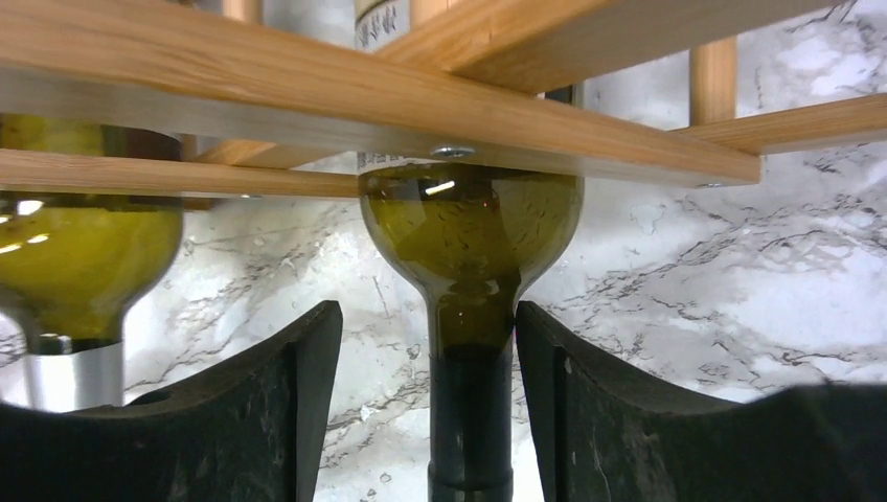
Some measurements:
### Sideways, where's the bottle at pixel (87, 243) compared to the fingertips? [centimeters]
left by 11.6 cm

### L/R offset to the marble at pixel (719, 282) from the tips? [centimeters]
right by 14.1 cm

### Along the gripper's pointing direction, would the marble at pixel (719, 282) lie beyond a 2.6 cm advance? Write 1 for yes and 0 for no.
1

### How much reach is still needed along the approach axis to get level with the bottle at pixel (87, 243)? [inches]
0.8 in

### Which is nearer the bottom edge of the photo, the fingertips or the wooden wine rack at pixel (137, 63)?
the fingertips

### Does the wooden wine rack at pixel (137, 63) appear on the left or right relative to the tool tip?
left

